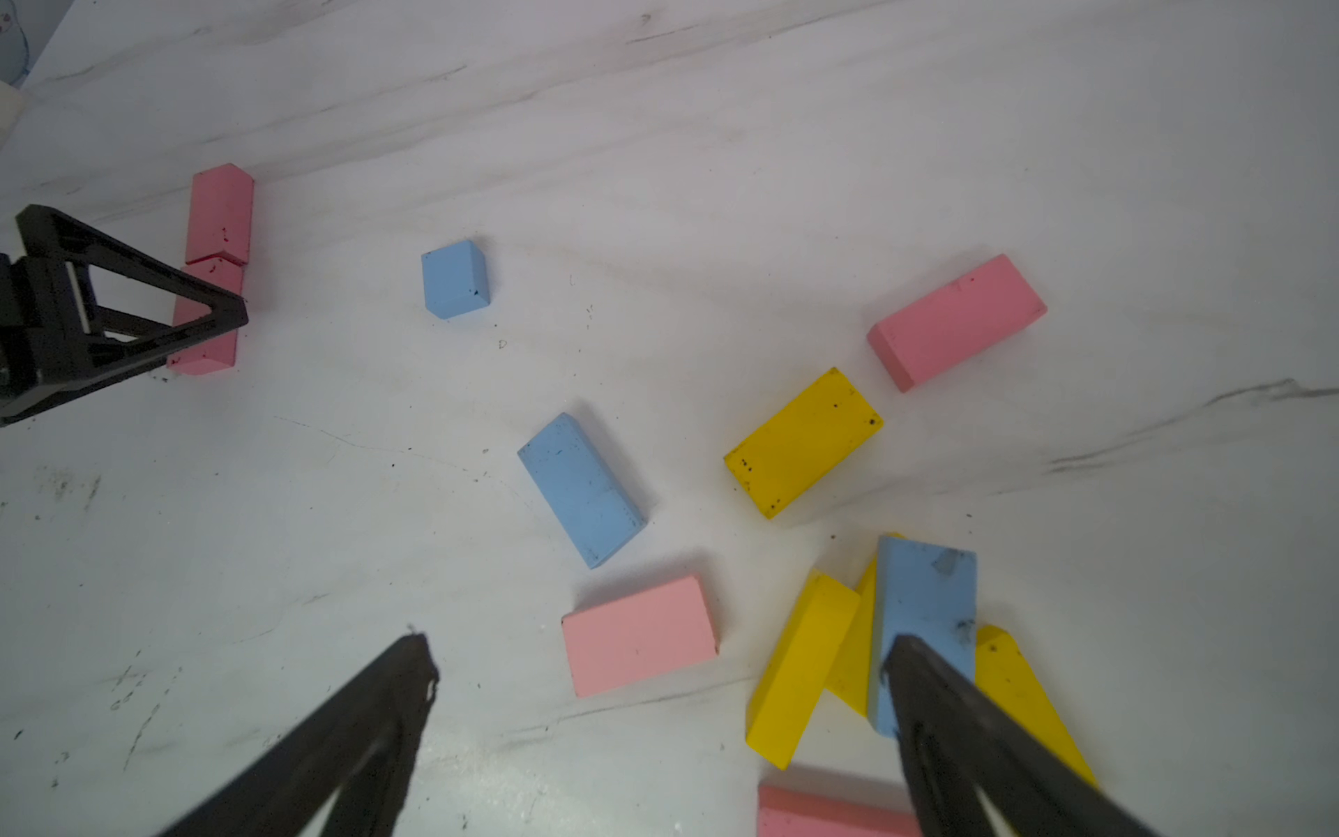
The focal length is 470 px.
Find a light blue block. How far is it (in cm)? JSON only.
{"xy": [453, 266], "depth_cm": 24.5}
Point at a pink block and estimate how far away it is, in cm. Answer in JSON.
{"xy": [987, 303], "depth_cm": 19.5}
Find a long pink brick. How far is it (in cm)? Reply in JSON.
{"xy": [220, 187], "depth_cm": 28.6}
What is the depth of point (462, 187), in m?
0.275
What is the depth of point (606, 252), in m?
0.249
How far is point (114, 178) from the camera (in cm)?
32.9
